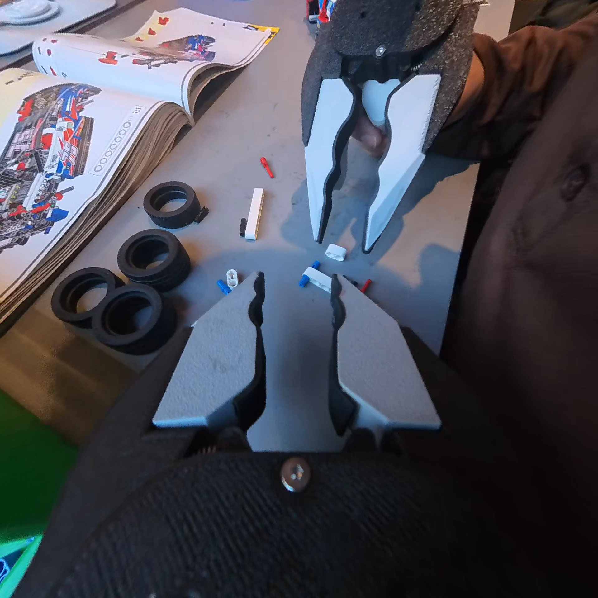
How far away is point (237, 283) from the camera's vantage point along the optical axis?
0.598ft

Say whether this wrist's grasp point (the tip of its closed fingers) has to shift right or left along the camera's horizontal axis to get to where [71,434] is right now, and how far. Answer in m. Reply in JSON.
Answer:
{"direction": "left", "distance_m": 0.132}

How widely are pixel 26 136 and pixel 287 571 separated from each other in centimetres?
36.7

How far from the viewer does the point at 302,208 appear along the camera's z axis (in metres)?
0.223

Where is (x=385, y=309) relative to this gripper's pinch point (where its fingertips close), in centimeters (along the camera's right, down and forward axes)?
(6.2, 2.2, 2.8)

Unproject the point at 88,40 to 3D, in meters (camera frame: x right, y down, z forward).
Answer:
(-0.239, -0.294, 0.285)

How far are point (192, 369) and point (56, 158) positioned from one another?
0.891 ft

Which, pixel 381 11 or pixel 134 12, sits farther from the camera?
pixel 134 12

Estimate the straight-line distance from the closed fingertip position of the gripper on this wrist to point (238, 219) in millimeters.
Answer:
100

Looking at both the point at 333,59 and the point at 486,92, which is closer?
the point at 333,59

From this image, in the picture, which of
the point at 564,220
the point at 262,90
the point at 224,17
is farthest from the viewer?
the point at 224,17

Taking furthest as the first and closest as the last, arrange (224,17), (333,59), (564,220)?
(224,17)
(333,59)
(564,220)

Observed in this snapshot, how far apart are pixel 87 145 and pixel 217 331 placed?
25.1 centimetres

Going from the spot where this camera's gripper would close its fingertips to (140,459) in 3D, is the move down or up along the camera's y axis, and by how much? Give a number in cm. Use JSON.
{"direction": "down", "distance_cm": 5.1}

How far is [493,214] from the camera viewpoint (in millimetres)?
184

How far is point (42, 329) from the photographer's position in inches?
6.82

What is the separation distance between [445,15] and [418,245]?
0.427 ft

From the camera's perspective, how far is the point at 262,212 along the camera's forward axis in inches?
8.72

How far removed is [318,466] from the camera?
0.167ft

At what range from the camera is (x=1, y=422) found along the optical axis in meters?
0.119

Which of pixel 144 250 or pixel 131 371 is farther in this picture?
pixel 144 250

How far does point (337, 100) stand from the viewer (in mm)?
162

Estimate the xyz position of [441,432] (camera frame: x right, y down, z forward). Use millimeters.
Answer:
(35, 32, 61)

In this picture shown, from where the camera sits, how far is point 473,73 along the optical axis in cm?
18.6

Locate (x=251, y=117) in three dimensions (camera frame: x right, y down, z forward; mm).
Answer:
(-54, -205, 283)

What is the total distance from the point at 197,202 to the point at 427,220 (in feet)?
0.651

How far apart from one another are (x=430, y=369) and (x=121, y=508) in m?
0.080
